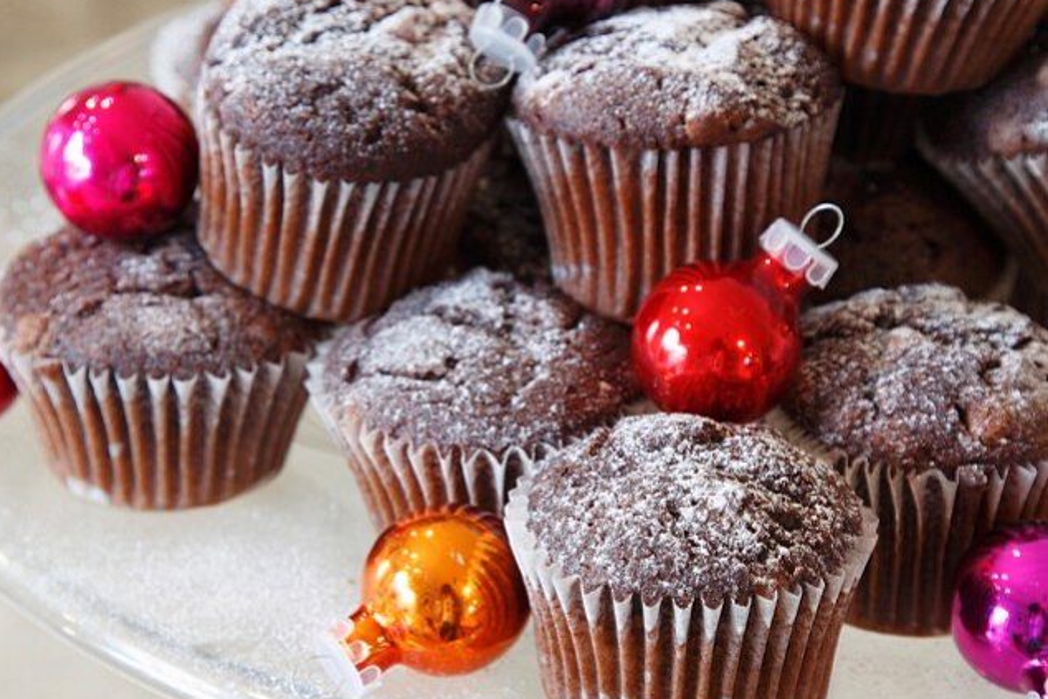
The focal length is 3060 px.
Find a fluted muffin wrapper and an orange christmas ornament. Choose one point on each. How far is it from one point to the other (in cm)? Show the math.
Fluted muffin wrapper: pixel (683, 658), depth ≈ 56.3 cm
Orange christmas ornament: pixel (432, 599), depth ≈ 56.8 cm
Difference in the image plane ≈ 4.7 cm
Depth difference = 56.8 − 56.3 = 0.5 cm
Distance = √(difference in the image plane² + depth difference²) = √(4.7² + 0.5²) = 4.7 cm
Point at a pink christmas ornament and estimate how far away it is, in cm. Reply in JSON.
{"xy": [119, 159], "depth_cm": 62.6}
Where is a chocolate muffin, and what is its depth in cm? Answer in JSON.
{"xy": [688, 585], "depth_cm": 55.4}
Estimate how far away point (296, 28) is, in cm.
61.2
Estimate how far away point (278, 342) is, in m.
0.629
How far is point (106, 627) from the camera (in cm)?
59.5
